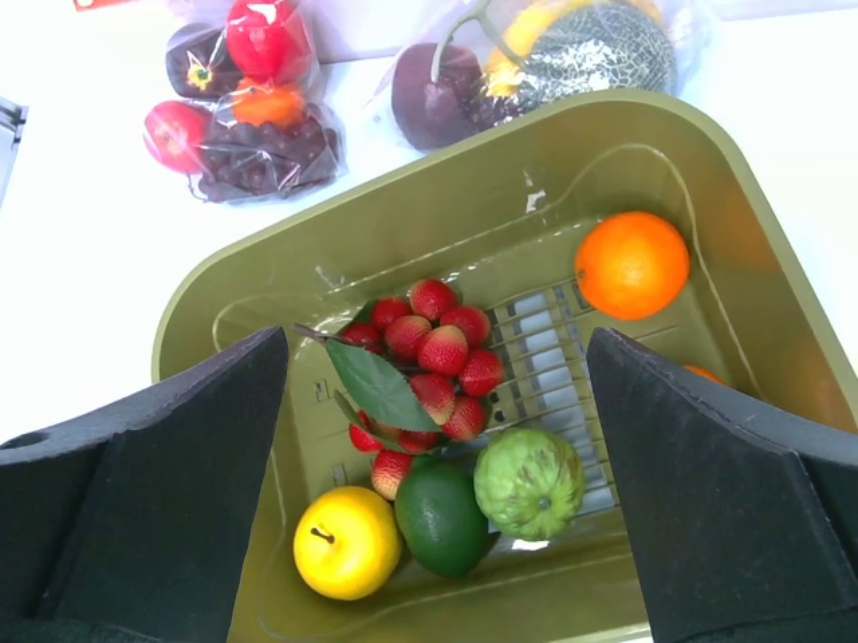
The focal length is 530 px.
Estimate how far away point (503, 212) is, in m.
0.36
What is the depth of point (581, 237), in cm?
39.0
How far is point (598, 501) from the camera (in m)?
0.35
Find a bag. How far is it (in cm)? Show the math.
Pixel: (248, 133)
Edges: (162, 101), (321, 101)
Span in pixels = 321 - 162 = 159 px
Real span ≈ 14.3 cm
Distance = focal length · real span / span in pixels = 530 · 14.3 / 159 = 47.7 cm
